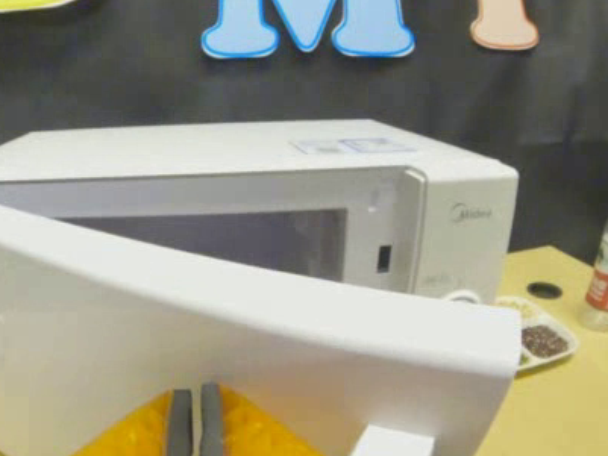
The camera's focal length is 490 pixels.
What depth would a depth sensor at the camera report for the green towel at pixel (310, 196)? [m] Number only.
green towel not found
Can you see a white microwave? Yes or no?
yes
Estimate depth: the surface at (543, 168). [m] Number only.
0.915
